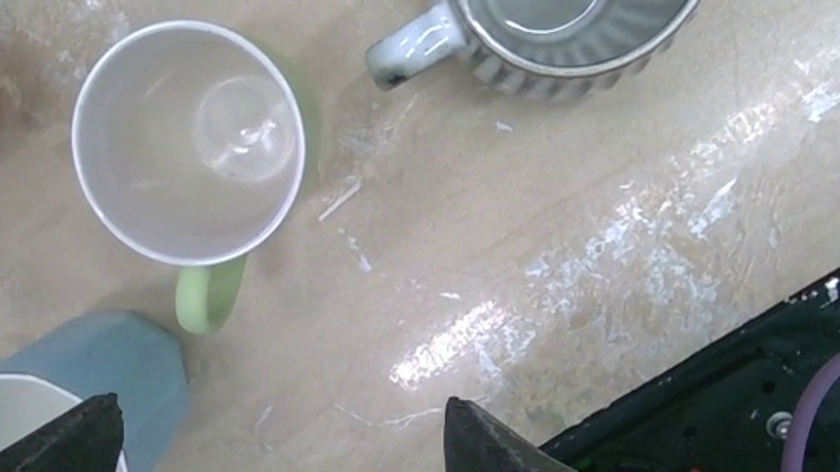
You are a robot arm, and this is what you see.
* **the green mug at (188, 109) left/right from fingers:** 5cm to the left
* **the light blue mug at (104, 355) L/R of the gripper:** left
* **fingers to the green mug at (188, 109) forward along the tool axis:** 20cm
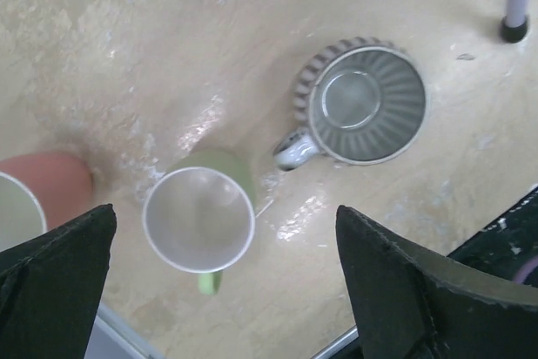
* **the salmon-pink mug at (15, 198) left/right from fingers:** 19cm to the left
* **fingers to the salmon-pink mug at (15, 198) forward along the tool axis:** 10cm
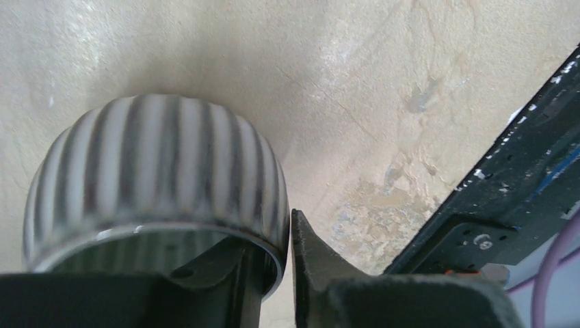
* **the grey ribbed cup at (158, 180) left/right from fingers:** 3cm to the left
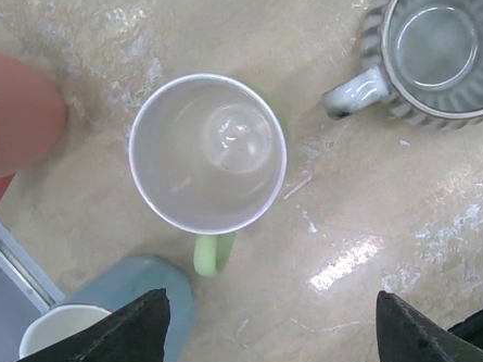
* **the green mug at (207, 145) left/right from fingers:** 5cm to the left
